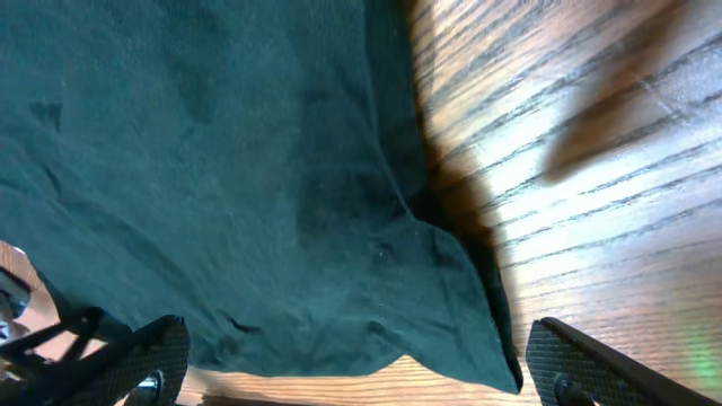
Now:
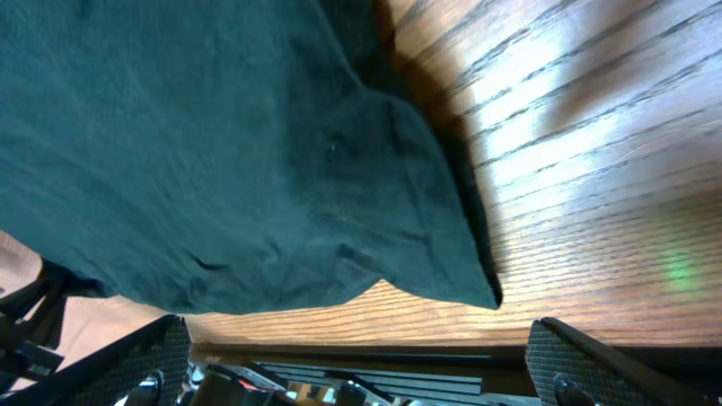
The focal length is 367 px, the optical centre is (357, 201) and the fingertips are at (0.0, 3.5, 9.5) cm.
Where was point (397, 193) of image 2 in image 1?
[432, 292]
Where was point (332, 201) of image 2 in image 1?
[372, 290]
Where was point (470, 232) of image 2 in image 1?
[497, 331]
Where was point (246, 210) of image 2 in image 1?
[292, 289]
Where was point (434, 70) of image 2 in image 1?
[472, 192]
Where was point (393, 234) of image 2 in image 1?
[425, 323]
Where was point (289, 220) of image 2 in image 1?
[329, 300]
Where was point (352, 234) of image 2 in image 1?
[386, 316]
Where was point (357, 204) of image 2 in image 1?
[395, 296]
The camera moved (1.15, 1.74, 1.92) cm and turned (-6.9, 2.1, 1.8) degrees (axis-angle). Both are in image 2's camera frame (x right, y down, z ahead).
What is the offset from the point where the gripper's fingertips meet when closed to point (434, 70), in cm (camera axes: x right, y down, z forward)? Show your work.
Same point in image 1: (472, 192)
Lens distortion: small
With the camera's turn undone = (472, 192) rotated by (6.9, -2.1, -1.8) degrees = (457, 144)
Shift in y = 144 - 70 = 74 px
Pixels from centre = 144 - 201 = -57 px
Depth = (focal length · move down - pixels from centre · move ahead) / shift = (367 · 1.74 - (-57) · 1.92) / 74 = (638.58 - (-109.44)) / 74 = 748.02 / 74 = 10.1 cm
Right of the camera = (x - centre x) · depth / focal length = (434 - 357) · 10.1 / 367 = 2.1 cm
Down from the camera = (y - centre y) · depth / focal length = (70 - 201) · 10.1 / 367 = -3.6 cm
From the fingertips = (right, down, depth) - fingertips = (2.1, -3.6, 10.1) - (0.0, 3.5, 9.5) = (2.1, -7.1, 0.6) cm
Would closing now pinch that exact spot? no
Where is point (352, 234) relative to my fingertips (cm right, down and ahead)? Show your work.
Same point in image 1: (386, 316)
Lens distortion: small
With the camera's turn undone = (386, 316) rotated by (6.9, -2.1, -1.8) degrees = (375, 268)
Shift in y = 268 - 234 = 34 px
Pixels from centre = 268 - 201 = 67 px
Depth = (focal length · move down - pixels from centre · move ahead) / shift = (367 · 1.74 - 67 · 1.92) / 34 = (638.58 - 128.64) / 34 = 509.94 / 34 = 15.0 cm
Right of the camera = (x - centre x) · depth / focal length = (352 - 357) · 15.0 / 367 = -0.2 cm
Down from the camera = (y - centre y) · depth / focal length = (234 - 201) · 15.0 / 367 = 1.3 cm
From the fingertips = (right, down, depth) - fingertips = (-0.2, 1.3, 15.0) - (0.0, 3.5, 9.5) = (-0.2, -2.2, 5.5) cm
Would closing now pinch that exact spot? no
